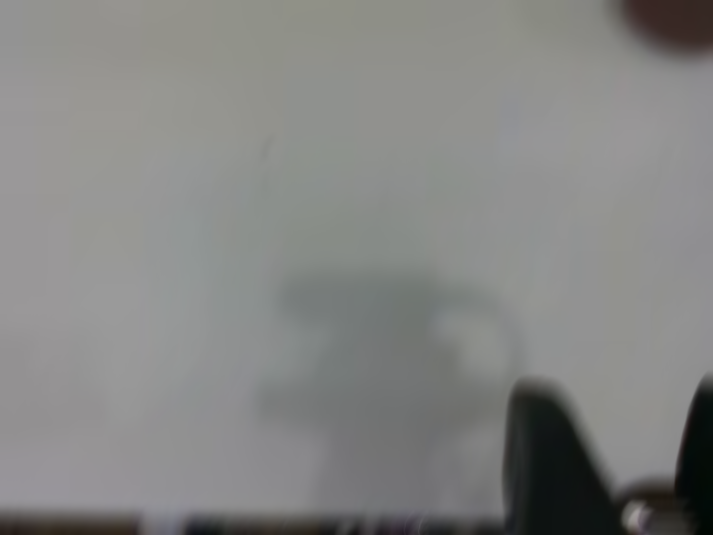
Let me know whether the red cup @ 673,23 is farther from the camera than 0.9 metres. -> No
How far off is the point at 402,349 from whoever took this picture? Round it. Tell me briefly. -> 0.43 metres, roughly.
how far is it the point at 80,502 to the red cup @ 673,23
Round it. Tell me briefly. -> Looks like 0.48 metres.
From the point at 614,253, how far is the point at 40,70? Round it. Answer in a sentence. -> I'd say 0.40 metres.
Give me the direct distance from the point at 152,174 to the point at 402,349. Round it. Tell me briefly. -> Best guess: 0.20 metres.
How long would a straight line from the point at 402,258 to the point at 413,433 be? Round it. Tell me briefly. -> Estimated: 0.11 metres.
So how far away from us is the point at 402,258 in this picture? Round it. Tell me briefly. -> 0.43 metres.
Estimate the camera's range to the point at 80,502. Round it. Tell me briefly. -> Roughly 0.44 metres from the viewpoint.
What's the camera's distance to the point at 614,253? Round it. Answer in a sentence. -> That's 0.42 metres.
